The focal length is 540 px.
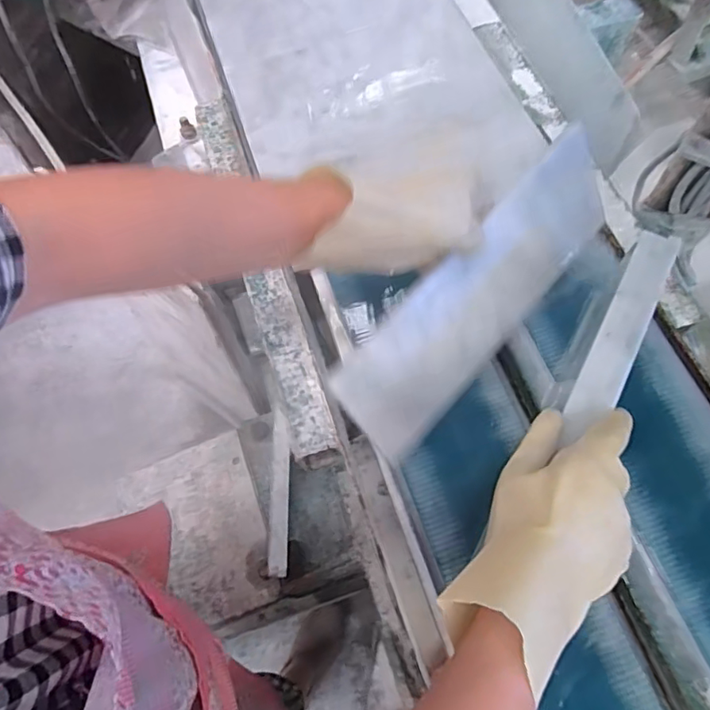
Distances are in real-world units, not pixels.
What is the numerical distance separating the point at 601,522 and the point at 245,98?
59.2cm

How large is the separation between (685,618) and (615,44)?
0.952m

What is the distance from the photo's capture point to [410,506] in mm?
444

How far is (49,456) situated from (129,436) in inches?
7.92

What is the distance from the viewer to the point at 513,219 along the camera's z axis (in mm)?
441

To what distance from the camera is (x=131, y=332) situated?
1.407 meters

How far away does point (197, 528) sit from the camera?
0.825 meters

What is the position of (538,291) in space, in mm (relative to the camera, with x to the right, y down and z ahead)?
(161, -56, 473)

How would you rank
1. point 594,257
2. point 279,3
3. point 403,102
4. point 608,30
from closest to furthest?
point 594,257 → point 403,102 → point 279,3 → point 608,30

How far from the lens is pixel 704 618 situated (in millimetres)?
400

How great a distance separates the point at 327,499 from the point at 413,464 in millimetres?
371

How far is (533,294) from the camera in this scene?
470 millimetres

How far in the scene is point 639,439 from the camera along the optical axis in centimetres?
45.6

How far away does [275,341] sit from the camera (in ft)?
1.700

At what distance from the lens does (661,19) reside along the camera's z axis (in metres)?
1.598

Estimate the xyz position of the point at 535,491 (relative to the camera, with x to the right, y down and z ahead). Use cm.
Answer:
(10.2, 7.7, 30.3)

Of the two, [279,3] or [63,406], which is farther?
[63,406]

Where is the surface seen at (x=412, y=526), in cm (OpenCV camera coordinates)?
(4.7, 14.1, 44.2)

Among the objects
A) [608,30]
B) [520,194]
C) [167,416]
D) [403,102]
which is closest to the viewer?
[520,194]

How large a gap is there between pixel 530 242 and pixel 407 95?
0.918ft

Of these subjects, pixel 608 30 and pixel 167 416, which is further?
pixel 167 416

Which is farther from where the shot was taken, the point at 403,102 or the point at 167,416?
the point at 167,416

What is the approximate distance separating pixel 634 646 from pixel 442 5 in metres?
0.738
